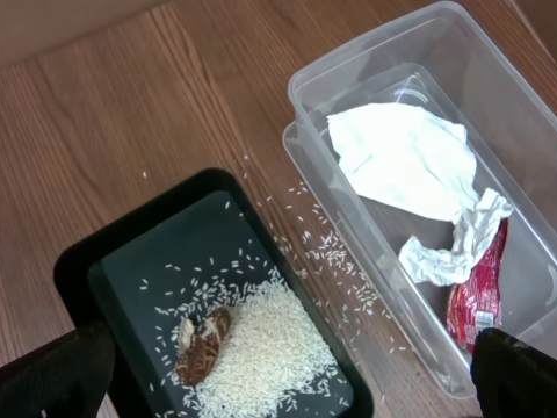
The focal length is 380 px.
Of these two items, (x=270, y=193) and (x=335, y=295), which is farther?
(x=270, y=193)

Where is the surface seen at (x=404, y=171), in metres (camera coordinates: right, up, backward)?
(0.130, 0.039, -0.384)

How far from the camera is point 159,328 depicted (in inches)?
14.41

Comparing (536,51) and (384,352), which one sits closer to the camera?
(384,352)

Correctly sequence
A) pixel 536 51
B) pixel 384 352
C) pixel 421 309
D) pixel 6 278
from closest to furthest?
pixel 421 309 < pixel 384 352 < pixel 6 278 < pixel 536 51

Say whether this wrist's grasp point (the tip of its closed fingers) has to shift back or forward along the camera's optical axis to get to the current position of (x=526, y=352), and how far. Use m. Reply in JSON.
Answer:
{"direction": "back", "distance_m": 0.020}

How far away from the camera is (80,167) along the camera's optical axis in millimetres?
414

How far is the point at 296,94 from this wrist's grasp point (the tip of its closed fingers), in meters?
0.26

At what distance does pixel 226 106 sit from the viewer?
1.418ft

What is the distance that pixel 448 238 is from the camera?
15.19 inches

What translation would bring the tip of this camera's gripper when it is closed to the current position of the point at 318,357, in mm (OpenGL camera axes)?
(35, -106, -260)

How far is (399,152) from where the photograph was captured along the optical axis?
0.39m

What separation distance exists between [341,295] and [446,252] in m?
0.11

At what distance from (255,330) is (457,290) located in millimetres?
192

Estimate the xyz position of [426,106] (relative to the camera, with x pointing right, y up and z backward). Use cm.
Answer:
(17.0, 11.8, -42.4)

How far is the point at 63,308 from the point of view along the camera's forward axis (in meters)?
0.38

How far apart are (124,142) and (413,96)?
329 mm

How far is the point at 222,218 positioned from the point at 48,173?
19.7 centimetres

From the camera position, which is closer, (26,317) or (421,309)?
(421,309)

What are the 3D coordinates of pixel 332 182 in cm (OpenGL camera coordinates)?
(5.0, 2.4, -35.0)

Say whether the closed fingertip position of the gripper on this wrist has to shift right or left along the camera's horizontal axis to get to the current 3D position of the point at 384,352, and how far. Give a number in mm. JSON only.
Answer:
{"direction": "right", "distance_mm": 100}

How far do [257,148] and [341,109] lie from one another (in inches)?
4.07

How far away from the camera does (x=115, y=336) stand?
36.5 centimetres

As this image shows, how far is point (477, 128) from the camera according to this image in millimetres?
403

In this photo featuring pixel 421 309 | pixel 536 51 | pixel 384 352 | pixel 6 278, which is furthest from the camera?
pixel 536 51

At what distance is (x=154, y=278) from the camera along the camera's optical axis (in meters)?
0.38

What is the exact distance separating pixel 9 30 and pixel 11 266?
0.25m
